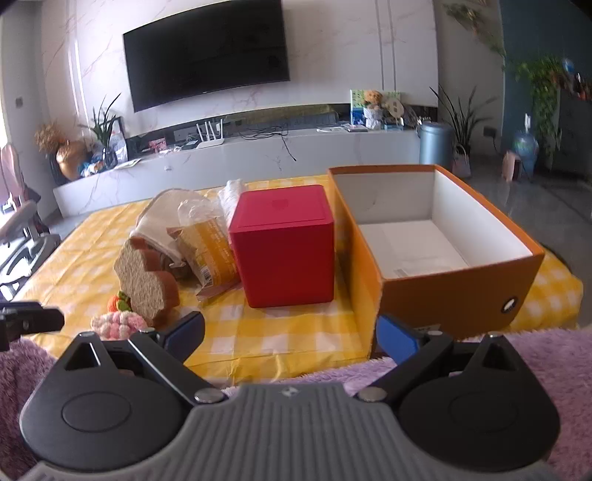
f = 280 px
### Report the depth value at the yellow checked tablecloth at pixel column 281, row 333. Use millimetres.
321

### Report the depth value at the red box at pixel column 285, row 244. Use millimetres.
310

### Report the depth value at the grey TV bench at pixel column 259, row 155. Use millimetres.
1809

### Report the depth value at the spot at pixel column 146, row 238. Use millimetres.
370

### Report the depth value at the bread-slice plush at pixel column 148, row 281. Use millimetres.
322

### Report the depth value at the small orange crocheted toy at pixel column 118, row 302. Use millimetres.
330

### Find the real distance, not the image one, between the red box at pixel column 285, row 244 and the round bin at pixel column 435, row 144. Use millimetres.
1722

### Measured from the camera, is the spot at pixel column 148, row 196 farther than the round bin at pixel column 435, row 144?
Yes

